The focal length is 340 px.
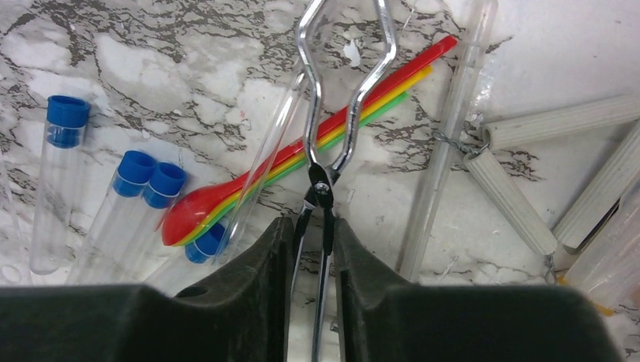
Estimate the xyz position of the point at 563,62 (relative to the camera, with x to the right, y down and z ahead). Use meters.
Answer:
(0.091, -0.044, 0.126)

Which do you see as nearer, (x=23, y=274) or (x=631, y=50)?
(x=631, y=50)

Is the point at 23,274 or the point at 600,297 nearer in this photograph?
the point at 600,297

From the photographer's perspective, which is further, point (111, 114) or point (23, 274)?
point (23, 274)

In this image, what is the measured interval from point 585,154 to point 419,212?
0.070 meters

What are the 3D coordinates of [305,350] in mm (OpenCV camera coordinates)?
(-8, 87, 174)

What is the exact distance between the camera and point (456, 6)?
122 millimetres

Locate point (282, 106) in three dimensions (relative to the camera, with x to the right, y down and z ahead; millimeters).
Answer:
(-15, -30, 137)

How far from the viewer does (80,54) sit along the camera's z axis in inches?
5.34

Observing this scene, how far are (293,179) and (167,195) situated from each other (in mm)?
52

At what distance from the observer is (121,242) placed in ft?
0.525

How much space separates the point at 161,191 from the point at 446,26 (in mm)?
128

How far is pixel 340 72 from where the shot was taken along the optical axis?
13.2cm

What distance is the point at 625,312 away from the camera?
157 millimetres

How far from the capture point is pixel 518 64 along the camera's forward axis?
127 mm

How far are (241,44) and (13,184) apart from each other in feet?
0.404

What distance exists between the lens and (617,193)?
13.0 cm

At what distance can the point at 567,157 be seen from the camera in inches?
5.35

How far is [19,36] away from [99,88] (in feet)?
0.112

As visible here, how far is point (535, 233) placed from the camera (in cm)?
14.0
